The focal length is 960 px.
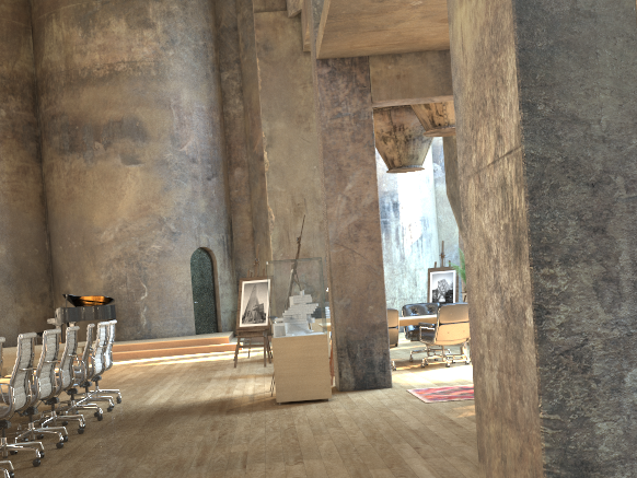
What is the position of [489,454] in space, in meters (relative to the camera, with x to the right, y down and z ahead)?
(0.78, 0.98, 4.34)

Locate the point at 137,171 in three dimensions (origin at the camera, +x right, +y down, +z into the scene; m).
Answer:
(-4.61, -1.72, 24.54)

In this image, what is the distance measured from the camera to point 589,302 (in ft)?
11.6

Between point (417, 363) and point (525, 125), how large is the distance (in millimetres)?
11147

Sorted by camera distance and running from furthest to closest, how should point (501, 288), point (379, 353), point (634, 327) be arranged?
point (379, 353), point (501, 288), point (634, 327)

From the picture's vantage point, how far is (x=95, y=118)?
24.6 metres

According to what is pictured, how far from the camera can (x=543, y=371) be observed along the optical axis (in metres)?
3.51

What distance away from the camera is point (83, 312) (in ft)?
74.8

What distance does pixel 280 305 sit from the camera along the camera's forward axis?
52.1 metres

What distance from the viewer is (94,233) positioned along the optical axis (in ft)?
80.5

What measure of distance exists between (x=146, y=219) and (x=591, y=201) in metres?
21.6

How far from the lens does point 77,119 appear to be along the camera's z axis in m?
24.8

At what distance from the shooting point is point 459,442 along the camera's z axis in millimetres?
6951

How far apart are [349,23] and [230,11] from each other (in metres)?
17.6

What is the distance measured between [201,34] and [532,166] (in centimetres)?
2329

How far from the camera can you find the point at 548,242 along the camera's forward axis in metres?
3.54

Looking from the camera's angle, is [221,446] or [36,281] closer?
[221,446]

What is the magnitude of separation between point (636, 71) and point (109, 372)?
49.5 ft

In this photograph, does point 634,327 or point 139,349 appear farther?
point 139,349

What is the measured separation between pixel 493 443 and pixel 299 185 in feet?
46.4

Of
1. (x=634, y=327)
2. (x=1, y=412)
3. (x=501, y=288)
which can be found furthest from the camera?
(x=1, y=412)

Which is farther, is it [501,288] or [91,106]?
[91,106]

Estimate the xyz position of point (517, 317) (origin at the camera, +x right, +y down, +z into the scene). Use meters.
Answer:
(0.77, 0.31, 3.74)
